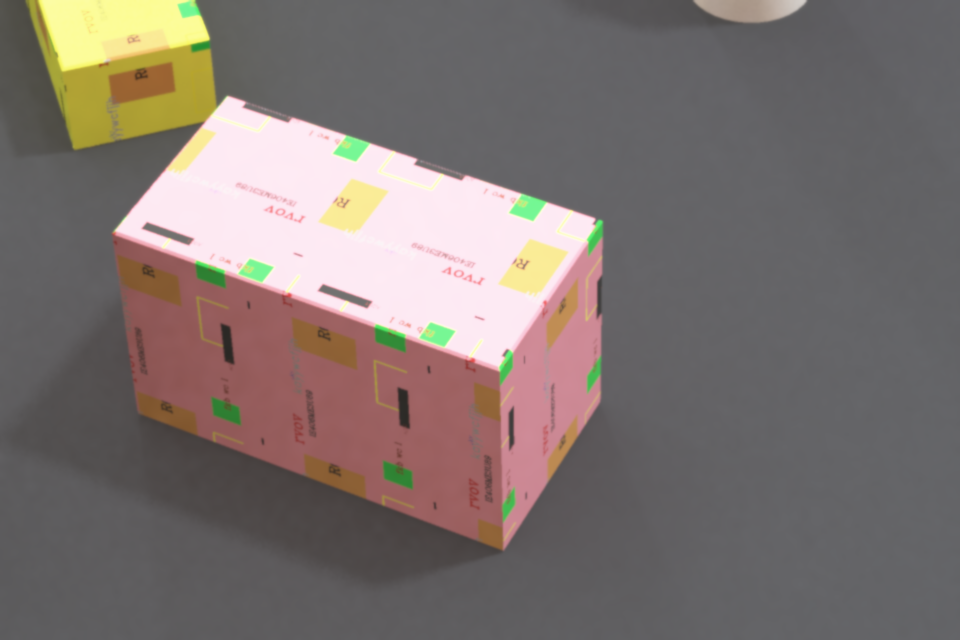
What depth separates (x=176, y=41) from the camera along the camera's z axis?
1.01m

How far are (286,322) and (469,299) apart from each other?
0.05 metres

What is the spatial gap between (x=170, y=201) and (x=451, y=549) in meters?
0.13

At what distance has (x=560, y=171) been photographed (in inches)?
39.96

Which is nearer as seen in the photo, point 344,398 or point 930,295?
point 344,398

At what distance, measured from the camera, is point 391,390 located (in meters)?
0.88

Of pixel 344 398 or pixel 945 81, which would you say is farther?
pixel 945 81

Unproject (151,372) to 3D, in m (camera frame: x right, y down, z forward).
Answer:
(-0.098, 0.016, 0.924)

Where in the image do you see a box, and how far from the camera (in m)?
[363,318], 0.861 m

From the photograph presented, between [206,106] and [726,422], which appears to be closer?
[726,422]

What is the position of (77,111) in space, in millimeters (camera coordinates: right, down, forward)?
(-132, -68, 1014)

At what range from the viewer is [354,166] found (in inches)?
35.60

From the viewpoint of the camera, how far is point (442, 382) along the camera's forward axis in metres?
0.86

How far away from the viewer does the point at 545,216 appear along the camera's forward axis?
34.95 inches

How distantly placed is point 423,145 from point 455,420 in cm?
17.7

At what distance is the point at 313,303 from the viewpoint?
86.6cm

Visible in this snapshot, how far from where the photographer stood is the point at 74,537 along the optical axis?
35.77 inches

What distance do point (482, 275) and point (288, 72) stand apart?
20.5 cm
